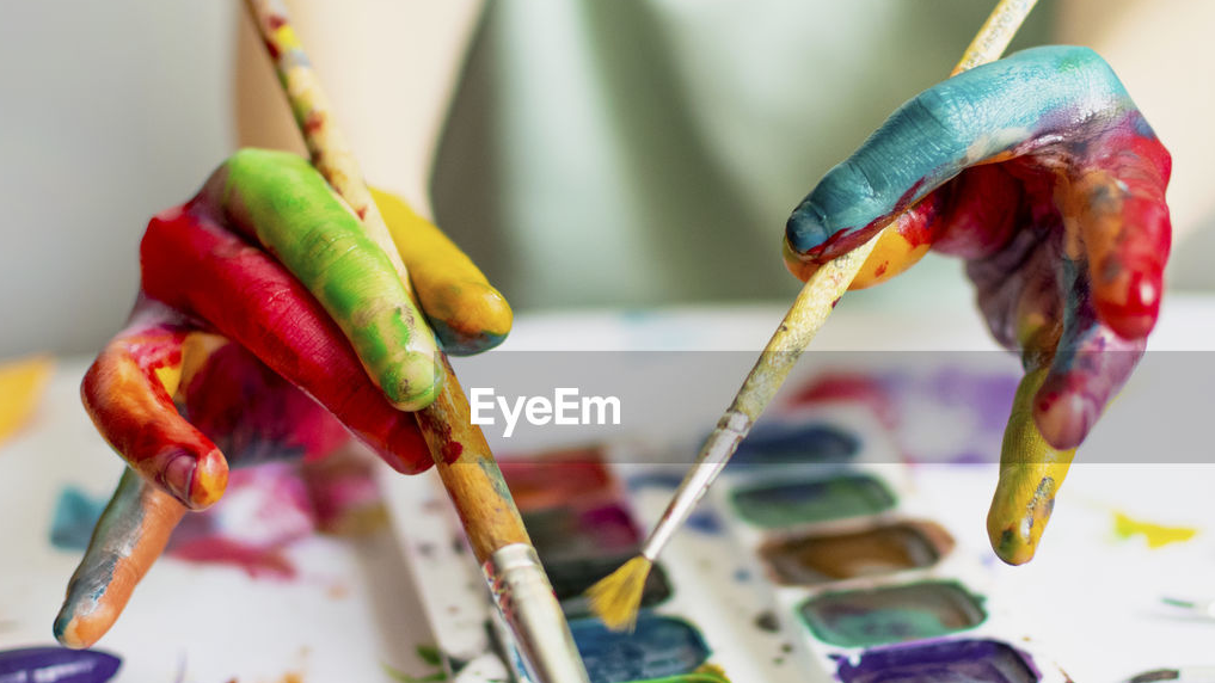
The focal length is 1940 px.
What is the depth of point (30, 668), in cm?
30.2
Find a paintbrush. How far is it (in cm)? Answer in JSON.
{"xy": [461, 442], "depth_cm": 27.0}
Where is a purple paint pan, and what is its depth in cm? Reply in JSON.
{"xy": [936, 676], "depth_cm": 29.6}
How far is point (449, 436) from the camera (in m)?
0.27
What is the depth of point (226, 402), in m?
0.31
